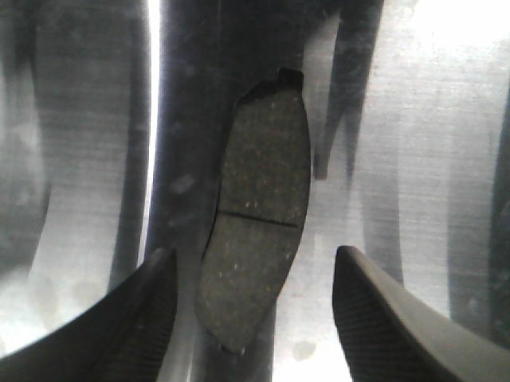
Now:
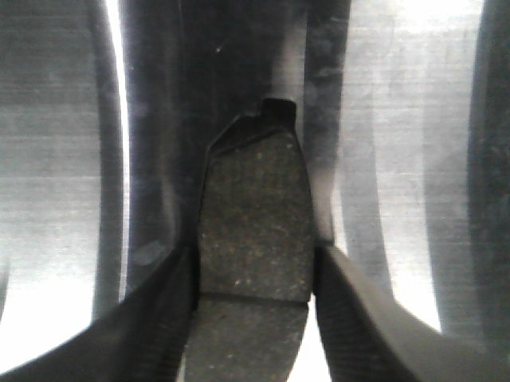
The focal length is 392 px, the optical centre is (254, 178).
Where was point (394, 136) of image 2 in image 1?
[378, 110]
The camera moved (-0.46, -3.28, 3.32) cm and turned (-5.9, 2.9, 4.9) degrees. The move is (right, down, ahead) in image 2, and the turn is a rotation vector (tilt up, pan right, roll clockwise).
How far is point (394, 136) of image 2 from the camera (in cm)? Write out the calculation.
In image 1: (378, 110)
Lens distortion: small
With the camera's turn undone = (378, 110) rotated by (5.9, -2.9, -4.9) degrees = (351, 59)
Shift in y = 59 - 136 = -77 px
Pixels from centre = 59 - 178 = -119 px
Depth = (focal length * move down - pixels from centre * move ahead) / shift = (392 * (-3.28) - (-119) * 3.32) / (-77) = (-1285.76 - (-395.08)) / (-77) = -890.68 / (-77) = 11.6 cm
